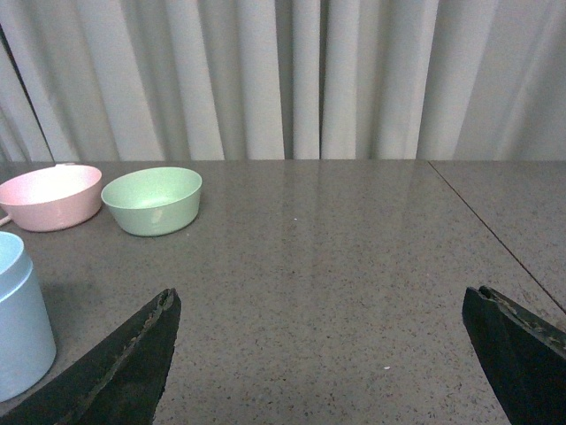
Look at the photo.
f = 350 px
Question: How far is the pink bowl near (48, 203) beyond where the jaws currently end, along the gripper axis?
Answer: Roughly 27.2 centimetres.

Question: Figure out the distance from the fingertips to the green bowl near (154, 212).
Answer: Roughly 32.0 centimetres.

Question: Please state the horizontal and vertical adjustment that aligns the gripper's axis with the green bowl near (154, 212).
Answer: Left by 14.9 centimetres and down by 11.8 centimetres.

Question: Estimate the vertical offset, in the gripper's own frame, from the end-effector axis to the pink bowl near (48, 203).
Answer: Down by 11.4 centimetres.

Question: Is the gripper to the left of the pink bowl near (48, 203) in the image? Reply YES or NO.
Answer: NO.

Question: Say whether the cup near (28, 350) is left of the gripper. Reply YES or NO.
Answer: YES.

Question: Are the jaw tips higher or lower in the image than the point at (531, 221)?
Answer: Lower.

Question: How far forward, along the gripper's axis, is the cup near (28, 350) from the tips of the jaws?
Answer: Roughly 7.5 centimetres.

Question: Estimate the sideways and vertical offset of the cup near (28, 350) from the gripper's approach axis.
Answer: Left by 17.2 centimetres and down by 11.7 centimetres.

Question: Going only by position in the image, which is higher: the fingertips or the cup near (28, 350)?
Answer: The fingertips.

